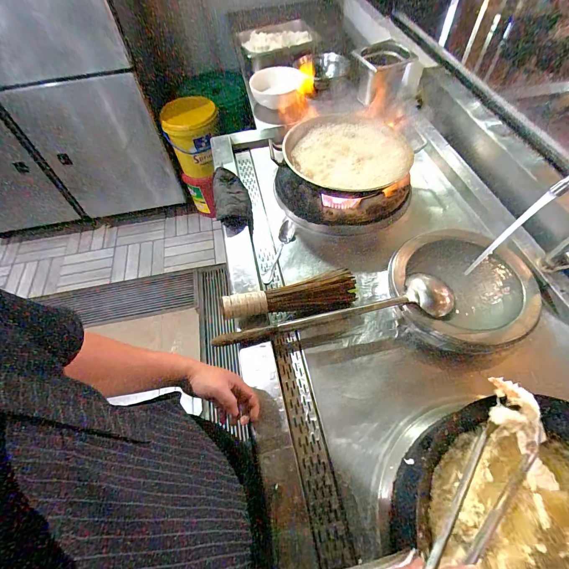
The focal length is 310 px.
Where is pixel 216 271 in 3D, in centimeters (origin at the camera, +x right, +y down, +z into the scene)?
(-37.7, -7.1, 172.7)

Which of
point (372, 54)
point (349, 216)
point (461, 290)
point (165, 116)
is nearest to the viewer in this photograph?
point (461, 290)

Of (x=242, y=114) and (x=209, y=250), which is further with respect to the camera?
(x=209, y=250)

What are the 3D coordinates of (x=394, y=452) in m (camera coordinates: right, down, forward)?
(0.197, 0.300, 0.551)

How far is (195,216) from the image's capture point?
2000 mm

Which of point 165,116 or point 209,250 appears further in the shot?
point 209,250

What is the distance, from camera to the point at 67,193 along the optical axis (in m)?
2.030

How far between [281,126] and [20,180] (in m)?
1.728

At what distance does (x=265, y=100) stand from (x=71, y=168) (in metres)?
1.501

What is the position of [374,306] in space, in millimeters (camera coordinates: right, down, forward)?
(193, 48, 665)

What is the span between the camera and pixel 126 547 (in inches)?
14.44

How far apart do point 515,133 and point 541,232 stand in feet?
1.220

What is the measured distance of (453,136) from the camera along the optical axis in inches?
39.57

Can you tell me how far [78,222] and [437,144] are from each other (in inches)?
84.55

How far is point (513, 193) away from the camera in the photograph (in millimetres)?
820

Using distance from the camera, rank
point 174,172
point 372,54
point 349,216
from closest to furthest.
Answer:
point 349,216, point 372,54, point 174,172

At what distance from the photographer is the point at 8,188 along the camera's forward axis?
187.2cm

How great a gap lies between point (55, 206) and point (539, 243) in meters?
2.456

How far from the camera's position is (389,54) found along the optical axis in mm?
1143

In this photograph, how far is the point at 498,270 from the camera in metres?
0.676

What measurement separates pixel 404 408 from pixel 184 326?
1.266 meters

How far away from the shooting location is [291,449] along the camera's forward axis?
526mm

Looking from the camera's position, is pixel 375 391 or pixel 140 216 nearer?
pixel 375 391
